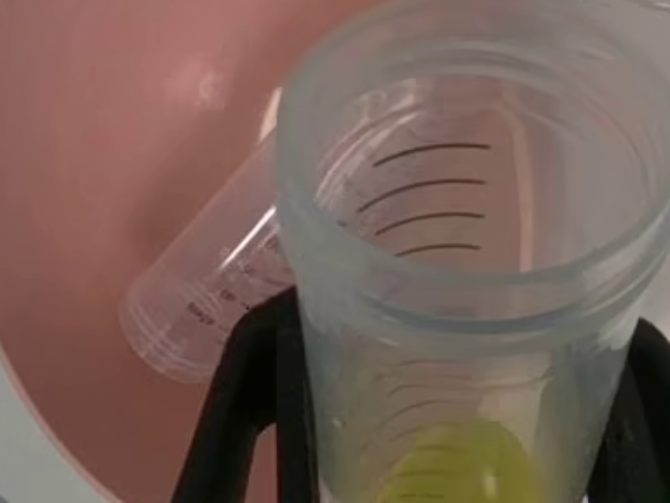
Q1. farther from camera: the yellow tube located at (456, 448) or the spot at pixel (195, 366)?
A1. The spot at pixel (195, 366).

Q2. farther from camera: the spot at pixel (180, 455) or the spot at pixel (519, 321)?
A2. The spot at pixel (180, 455).

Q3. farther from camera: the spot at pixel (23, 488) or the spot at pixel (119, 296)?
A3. The spot at pixel (23, 488).

